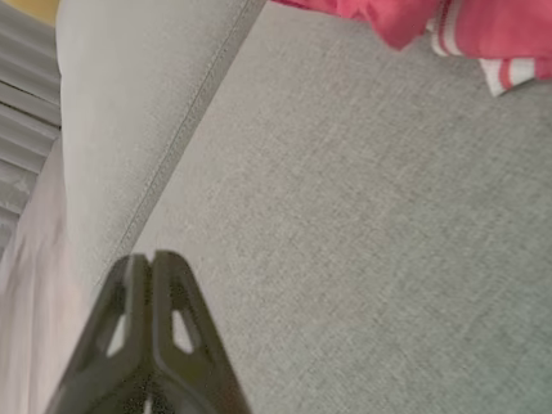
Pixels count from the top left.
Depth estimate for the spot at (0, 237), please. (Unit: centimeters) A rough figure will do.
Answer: I'd estimate 375cm.
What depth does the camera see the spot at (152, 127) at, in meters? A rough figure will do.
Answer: 0.63m or so.
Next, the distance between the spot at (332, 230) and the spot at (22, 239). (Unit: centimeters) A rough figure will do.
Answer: Just about 339cm.
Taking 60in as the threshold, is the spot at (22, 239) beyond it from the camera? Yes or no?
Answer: Yes
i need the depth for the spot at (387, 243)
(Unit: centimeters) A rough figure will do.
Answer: Around 21cm.
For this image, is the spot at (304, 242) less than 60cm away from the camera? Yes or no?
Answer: Yes
